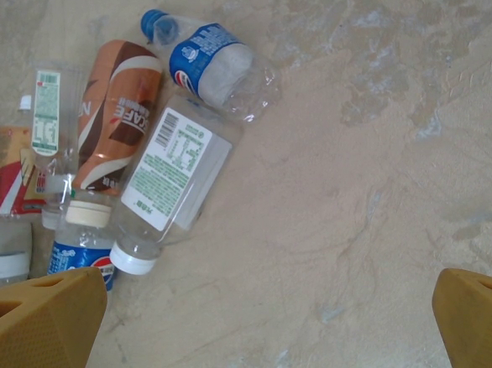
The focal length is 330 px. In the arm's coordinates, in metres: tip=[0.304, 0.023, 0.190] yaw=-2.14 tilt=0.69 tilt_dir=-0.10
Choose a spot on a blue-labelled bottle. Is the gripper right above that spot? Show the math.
Blue-labelled bottle: at (206, 58)
Where the gripper would land: (350, 236)
Gap right in the picture: about -0.102 m
Gap up in the picture: about 0.141 m
Picture right, in the arm's axes = (cos(yaw), sin(yaw)) = (cos(-2.14), sin(-2.14)) = (-0.539, -0.842)
Picture up, in the arm's axes = (-sin(yaw), cos(yaw)) = (0.842, -0.539)
Move = gap right * picture right + gap up * picture up = -0.102 * (-0.539, -0.842) + 0.141 * (0.842, -0.539) = (0.174, 0.010) m
Target = tip + move = (0.304, 0.023) + (0.174, 0.010) = (0.478, 0.033) m
Length of the move = sqrt(0.174^2 + 0.010^2) = 0.174 m
Lined up (within 0.02 m)? 0.174 >= 0.02, so no
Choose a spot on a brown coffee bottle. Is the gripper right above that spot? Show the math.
Brown coffee bottle: at (117, 125)
Where the gripper would land: (350, 236)
Gap right in the picture: about -0.179 m
Gap up in the picture: about 0.090 m
Picture right, in the arm's axes = (cos(yaw), sin(yaw)) = (cos(-2.14), sin(-2.14)) = (-0.539, -0.842)
Picture up, in the arm's axes = (-sin(yaw), cos(yaw)) = (0.842, -0.539)
Move = gap right * picture right + gap up * picture up = -0.179 * (-0.539, -0.842) + 0.090 * (0.842, -0.539) = (0.172, 0.102) m
Target = tip + move = (0.304, 0.023) + (0.172, 0.102) = (0.476, 0.125) m
Length of the move = sqrt(0.172^2 + 0.102^2) = 0.200 m
Lined up (within 0.02 m)? 0.200 >= 0.02, so no
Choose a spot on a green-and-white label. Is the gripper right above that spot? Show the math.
Green-and-white label: at (172, 175)
Where the gripper would land: (350, 236)
Gap right in the picture: about -0.137 m
Gap up in the picture: about 0.049 m
Picture right, in the arm's axes = (cos(yaw), sin(yaw)) = (cos(-2.14), sin(-2.14)) = (-0.539, -0.842)
Picture up, in the arm's axes = (-sin(yaw), cos(yaw)) = (0.842, -0.539)
Move = gap right * picture right + gap up * picture up = -0.137 * (-0.539, -0.842) + 0.049 * (0.842, -0.539) = (0.115, 0.089) m
Target = tip + move = (0.304, 0.023) + (0.115, 0.089) = (0.419, 0.112) m
Length of the move = sqrt(0.115^2 + 0.089^2) = 0.145 m
Lined up (within 0.02 m)? 0.145 >= 0.02, so no
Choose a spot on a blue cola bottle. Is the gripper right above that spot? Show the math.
Blue cola bottle: at (80, 255)
Where the gripper would land: (350, 236)
Gap right in the picture: about -0.225 m
Gap up in the picture: about -0.019 m
Picture right, in the arm's axes = (cos(yaw), sin(yaw)) = (cos(-2.14), sin(-2.14)) = (-0.539, -0.842)
Picture up, in the arm's axes = (-sin(yaw), cos(yaw)) = (0.842, -0.539)
Move = gap right * picture right + gap up * picture up = -0.225 * (-0.539, -0.842) + (-0.019) * (0.842, -0.539) = (0.105, 0.200) m
Target = tip + move = (0.304, 0.023) + (0.105, 0.200) = (0.409, 0.223) m
Length of the move = sqrt(0.105^2 + 0.200^2) = 0.226 m
Lined up (within 0.02 m)? 0.226 >= 0.02, so no
